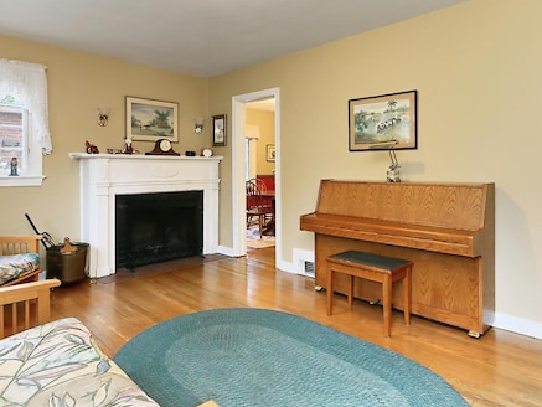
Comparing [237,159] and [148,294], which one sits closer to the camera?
[148,294]

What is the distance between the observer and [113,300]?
11.4 ft

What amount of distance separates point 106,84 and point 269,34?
6.88 ft

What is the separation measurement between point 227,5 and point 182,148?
100 inches

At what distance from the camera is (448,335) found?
8.69 ft

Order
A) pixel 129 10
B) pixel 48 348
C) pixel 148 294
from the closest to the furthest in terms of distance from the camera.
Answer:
1. pixel 48 348
2. pixel 129 10
3. pixel 148 294

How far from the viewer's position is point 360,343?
253 centimetres

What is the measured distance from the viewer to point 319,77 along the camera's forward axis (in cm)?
389

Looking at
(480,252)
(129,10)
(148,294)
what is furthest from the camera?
(148,294)

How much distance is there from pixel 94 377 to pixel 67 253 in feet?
9.04

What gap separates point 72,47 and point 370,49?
123 inches

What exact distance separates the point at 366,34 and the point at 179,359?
3.13 m

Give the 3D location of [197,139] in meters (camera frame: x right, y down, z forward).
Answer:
(-1.02, -0.91, 5.30)

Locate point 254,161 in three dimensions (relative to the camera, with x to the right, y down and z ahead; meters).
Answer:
(-0.35, -0.94, 8.32)

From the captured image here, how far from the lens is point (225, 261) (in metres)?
4.85

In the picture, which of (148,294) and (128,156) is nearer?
(148,294)

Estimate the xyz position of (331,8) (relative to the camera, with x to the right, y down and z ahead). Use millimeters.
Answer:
(491, -1573, 2918)

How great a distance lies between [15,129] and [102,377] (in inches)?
136

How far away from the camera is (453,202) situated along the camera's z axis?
2.73 meters

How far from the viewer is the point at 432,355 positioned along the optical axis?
2376 millimetres

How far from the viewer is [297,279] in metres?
4.02

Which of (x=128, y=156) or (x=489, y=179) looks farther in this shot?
(x=128, y=156)

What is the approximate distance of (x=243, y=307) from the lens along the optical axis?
10.6 feet
